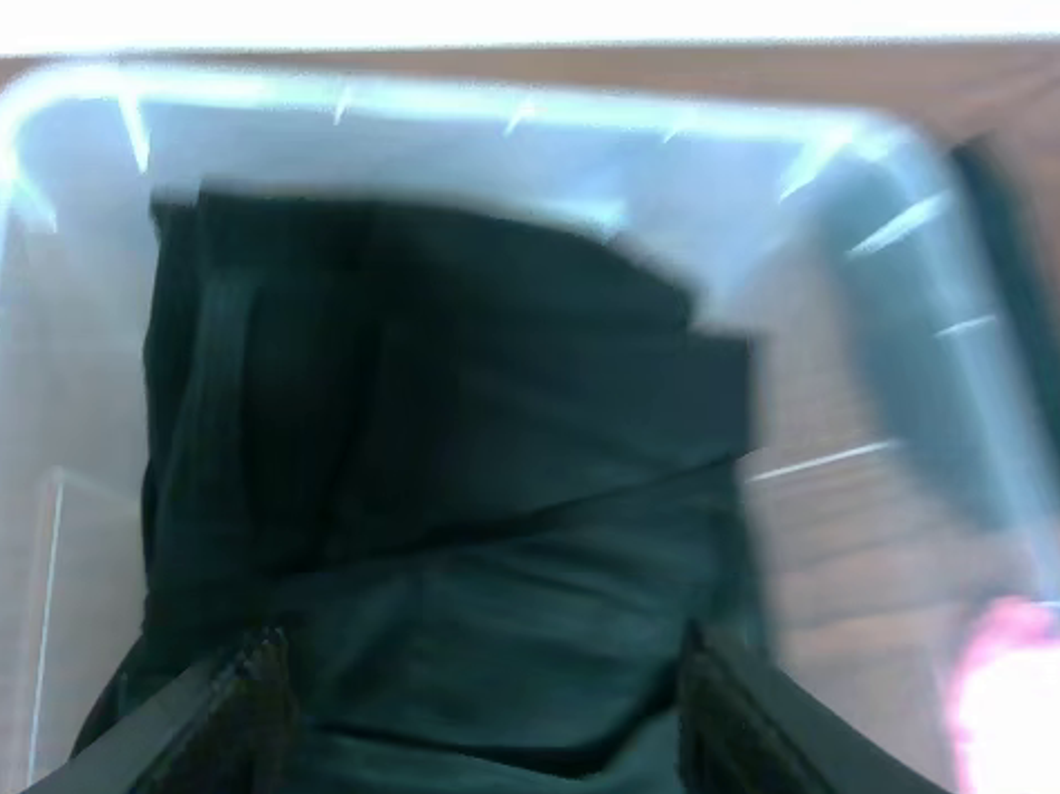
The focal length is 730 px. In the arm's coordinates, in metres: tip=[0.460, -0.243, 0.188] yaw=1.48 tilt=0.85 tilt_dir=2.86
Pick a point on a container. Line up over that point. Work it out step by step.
Container: at (853, 303)
Going straight down, the gripper lands at: (354, 678)
Offset right in the image ≈ 0.240 m
Offset up in the image ≈ 0.179 m
Image right, in the arm's axes = (cos(yaw), sin(yaw)) = (cos(1.48), sin(1.48)) = (0.091, 0.996)
Image up, in the arm's axes = (-sin(yaw), cos(yaw)) = (-0.996, 0.091)
Move = offset right · image right + offset up · image up = 0.240 · (0.091, 0.996) + 0.179 · (-0.996, 0.091) = (-0.156, 0.255) m
Goal = tip + move = (0.460, -0.243) + (-0.156, 0.255) = (0.304, 0.012) m
Distance to move = √((-0.156)² + 0.255²) = 0.299 m
Lined up before the move (within 0.02 m)? 0.299 ≥ 0.02, so no
